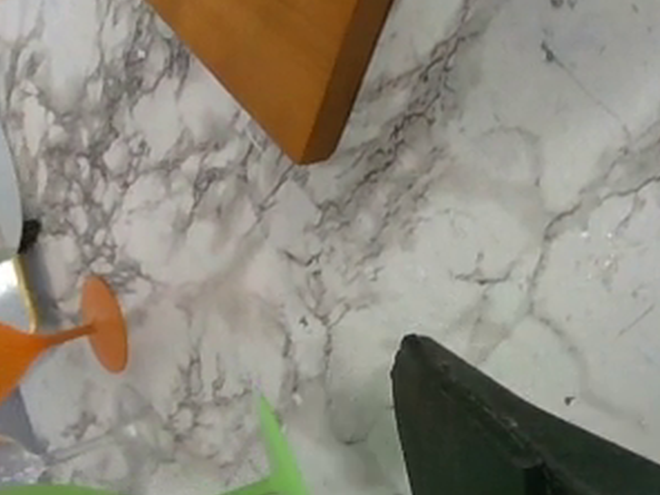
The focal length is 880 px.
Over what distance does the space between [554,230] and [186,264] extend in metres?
0.267

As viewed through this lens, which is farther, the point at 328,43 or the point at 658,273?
the point at 328,43

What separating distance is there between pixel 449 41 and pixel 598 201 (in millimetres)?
82

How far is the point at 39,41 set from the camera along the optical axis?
2.073 feet

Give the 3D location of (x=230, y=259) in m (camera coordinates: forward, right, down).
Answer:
(0.484, -0.056, 0.007)

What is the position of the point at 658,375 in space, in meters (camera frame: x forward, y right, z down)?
(0.296, 0.105, 0.041)

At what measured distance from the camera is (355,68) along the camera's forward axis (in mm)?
362

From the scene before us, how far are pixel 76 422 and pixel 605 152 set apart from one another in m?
0.571

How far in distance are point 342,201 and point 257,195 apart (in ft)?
0.221

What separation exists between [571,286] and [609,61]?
7.8cm

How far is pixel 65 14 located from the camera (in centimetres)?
58.3

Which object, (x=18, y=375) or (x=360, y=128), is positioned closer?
(x=360, y=128)

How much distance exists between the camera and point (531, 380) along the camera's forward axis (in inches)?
13.26

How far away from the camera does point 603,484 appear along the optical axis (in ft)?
0.280

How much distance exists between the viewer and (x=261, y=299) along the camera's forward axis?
1.535ft

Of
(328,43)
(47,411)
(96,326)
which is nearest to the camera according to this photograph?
(328,43)

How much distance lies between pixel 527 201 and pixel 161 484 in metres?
0.407

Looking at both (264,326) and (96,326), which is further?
(96,326)

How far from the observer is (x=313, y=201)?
16.40 inches

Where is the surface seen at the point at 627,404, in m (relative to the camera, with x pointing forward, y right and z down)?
(0.308, 0.099, 0.053)

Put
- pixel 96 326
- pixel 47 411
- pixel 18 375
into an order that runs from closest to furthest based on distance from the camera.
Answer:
pixel 18 375 < pixel 96 326 < pixel 47 411

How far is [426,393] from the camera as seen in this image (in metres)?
0.127

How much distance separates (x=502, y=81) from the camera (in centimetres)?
31.7
